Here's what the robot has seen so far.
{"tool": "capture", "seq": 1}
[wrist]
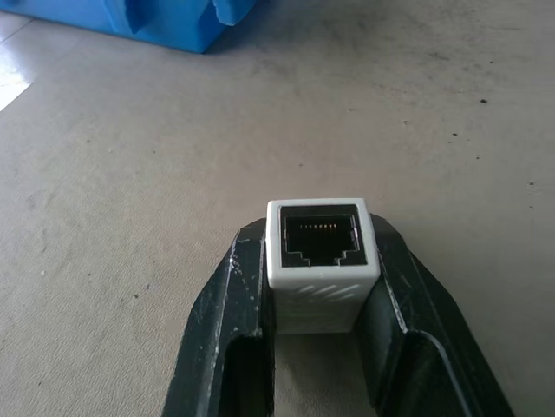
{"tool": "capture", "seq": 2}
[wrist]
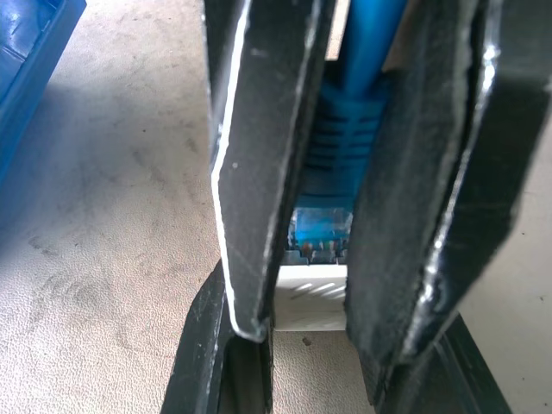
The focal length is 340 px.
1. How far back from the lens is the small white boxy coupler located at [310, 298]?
0.083 metres
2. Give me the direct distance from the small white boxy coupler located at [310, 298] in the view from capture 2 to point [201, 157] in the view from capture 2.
0.068 metres
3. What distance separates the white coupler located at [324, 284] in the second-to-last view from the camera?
0.065 metres
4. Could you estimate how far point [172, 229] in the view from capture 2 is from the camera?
0.106 metres
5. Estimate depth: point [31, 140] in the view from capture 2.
0.127 metres
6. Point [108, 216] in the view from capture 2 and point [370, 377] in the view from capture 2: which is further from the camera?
point [108, 216] in the view from capture 2
